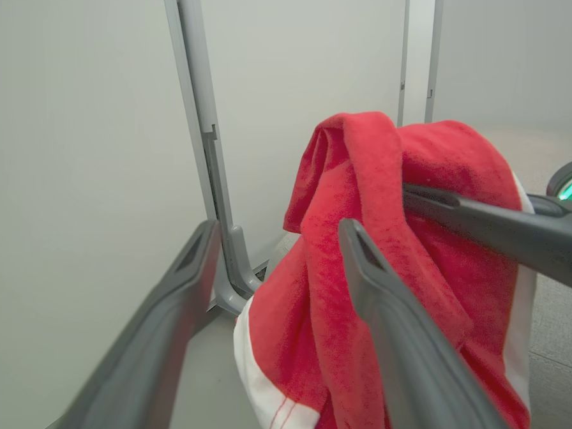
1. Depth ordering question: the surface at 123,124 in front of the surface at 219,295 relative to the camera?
Yes.
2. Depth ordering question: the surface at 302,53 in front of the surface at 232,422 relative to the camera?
No.
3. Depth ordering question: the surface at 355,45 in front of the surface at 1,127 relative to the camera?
No.
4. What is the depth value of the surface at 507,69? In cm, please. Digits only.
109.7
